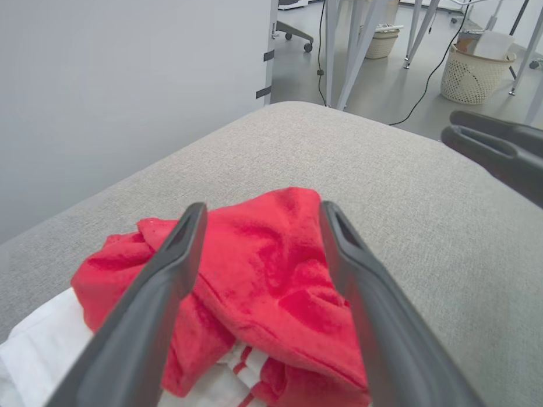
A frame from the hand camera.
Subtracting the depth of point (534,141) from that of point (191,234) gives -9 cm.
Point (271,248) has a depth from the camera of 17 cm.
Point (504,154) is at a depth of 18 cm.
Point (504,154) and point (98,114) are 53 cm apart.
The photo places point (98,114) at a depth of 45 cm.
